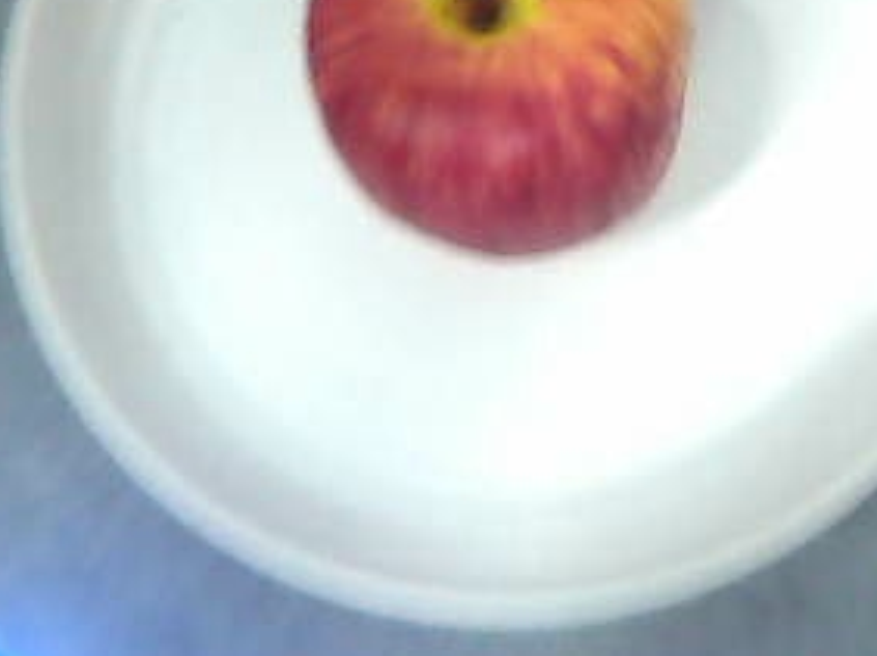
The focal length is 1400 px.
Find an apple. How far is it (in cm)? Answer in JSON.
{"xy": [502, 17], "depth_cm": 22.9}
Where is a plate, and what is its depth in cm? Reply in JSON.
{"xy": [430, 430], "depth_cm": 28.2}
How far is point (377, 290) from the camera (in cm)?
28.9
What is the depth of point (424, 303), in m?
0.29
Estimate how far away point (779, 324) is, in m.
0.28
